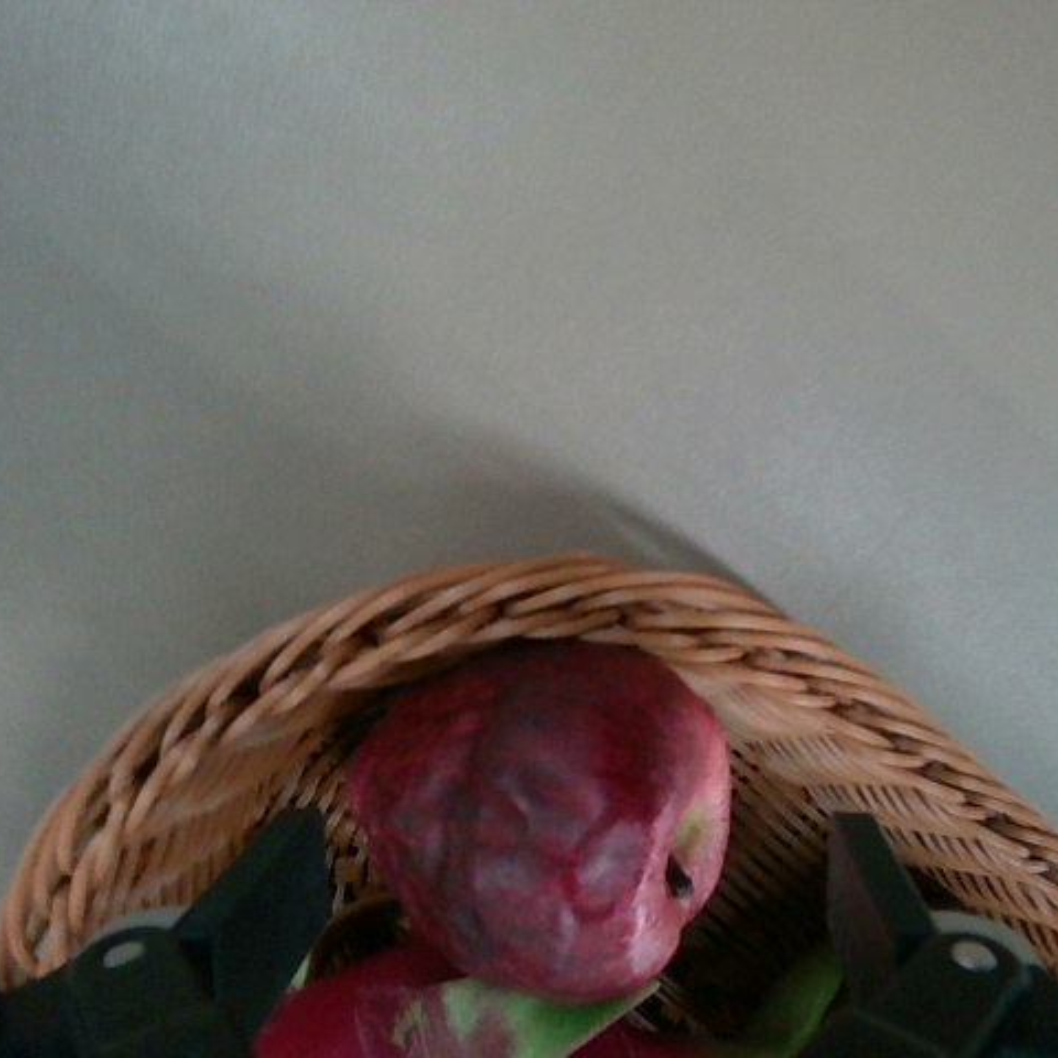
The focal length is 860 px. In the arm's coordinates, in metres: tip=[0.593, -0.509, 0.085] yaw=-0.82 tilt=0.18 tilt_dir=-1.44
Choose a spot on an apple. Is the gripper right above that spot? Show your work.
Apple: pixel (547, 821)
Going straight down, the gripper lands at: (577, 861)
Gap right in the picture ≈ -0.006 m
Gap up in the picture ≈ 0.013 m
Picture right, in the arm's axes = (cos(yaw), sin(yaw)) = (cos(-0.82), sin(-0.82)) = (0.682, -0.731)
Picture up, in the arm's axes = (-sin(yaw), cos(yaw)) = (0.731, 0.682)
Move = gap right × picture right + gap up × picture up = -0.006 × (0.682, -0.731) + 0.013 × (0.731, 0.682) = (0.005, 0.013) m
Target = tip + move = (0.593, -0.509) + (0.005, 0.013) = (0.598, -0.496) m
Distance to move = √(0.005² + 0.013²) = 0.014 m
Lined up (within 0.02 m)? 0.014 < 0.02, so yes
